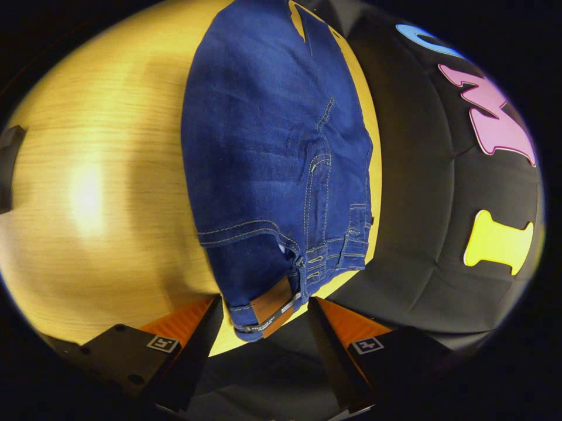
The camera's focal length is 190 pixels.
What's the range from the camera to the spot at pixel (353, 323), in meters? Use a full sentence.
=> The spot at pixel (353, 323) sits 0.089 m from the camera.
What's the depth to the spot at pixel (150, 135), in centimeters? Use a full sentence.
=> The spot at pixel (150, 135) sits 8.5 cm from the camera.
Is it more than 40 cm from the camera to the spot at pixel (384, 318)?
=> yes
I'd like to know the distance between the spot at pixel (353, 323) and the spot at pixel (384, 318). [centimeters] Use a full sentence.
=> A straight line from the spot at pixel (353, 323) to the spot at pixel (384, 318) would be 67.0 cm long.
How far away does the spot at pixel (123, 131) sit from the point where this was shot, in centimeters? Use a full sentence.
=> From the lens, the spot at pixel (123, 131) is about 7.1 cm away.
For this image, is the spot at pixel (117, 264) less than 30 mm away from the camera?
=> no
